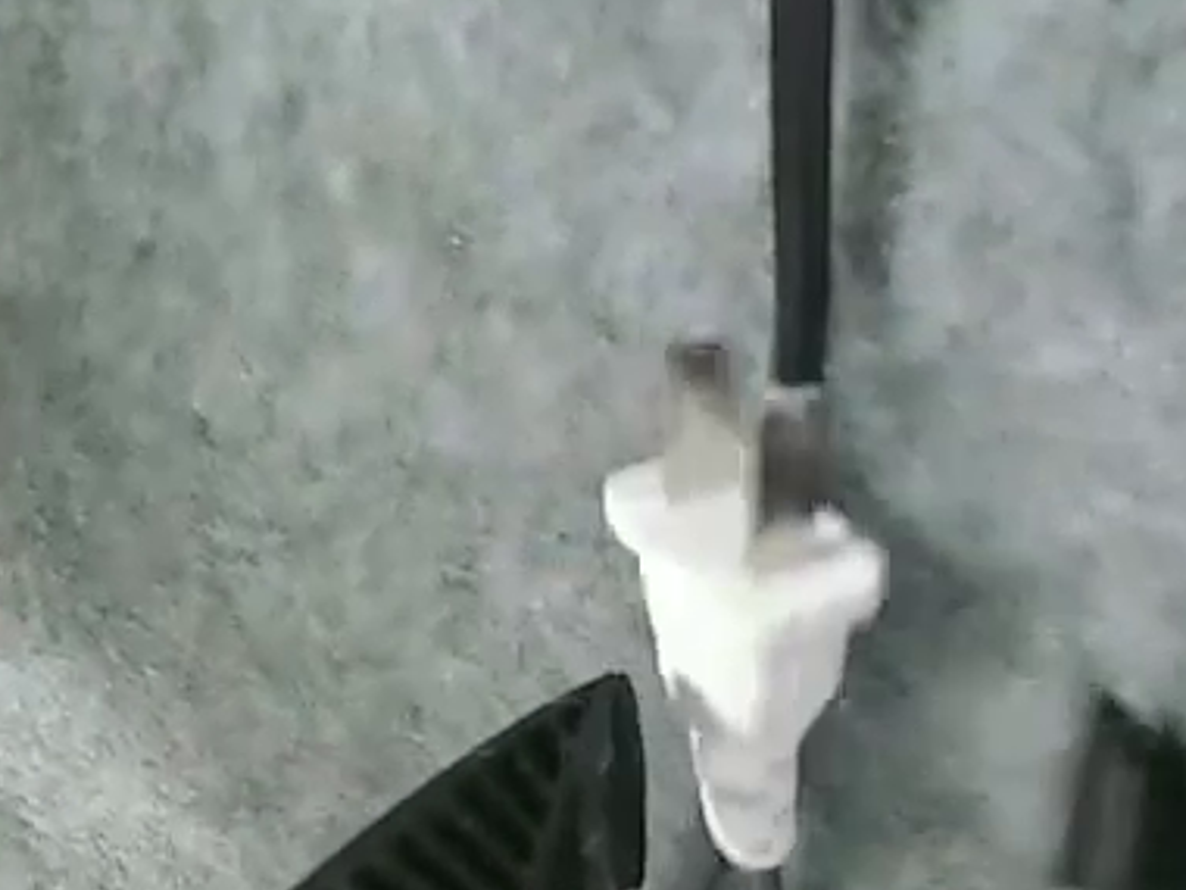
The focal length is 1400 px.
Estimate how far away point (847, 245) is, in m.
0.118
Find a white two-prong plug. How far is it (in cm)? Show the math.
Pixel: (763, 585)
Edges: (654, 633), (885, 557)
Span in the image = sqrt((885 - 654)^2 + (633 - 557)^2) = 243 px
Physical span: about 2.0 cm
Depth = focal length * physical span / span in the image = 1400 * 2.0 / 243 = 11.5 cm
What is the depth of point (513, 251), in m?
0.136
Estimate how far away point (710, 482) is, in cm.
11.5
